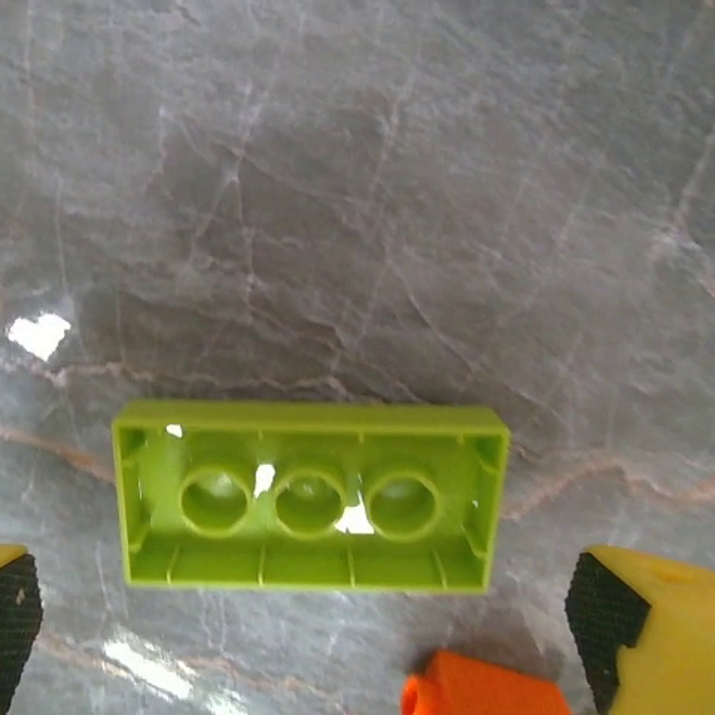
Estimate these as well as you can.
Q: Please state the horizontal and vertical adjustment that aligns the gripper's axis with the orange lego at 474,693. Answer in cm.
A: right 3.4 centimetres, then down 3.9 centimetres
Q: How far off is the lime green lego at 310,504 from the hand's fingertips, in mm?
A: 14 millimetres
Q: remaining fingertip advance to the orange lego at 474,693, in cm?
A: 0.5 centimetres
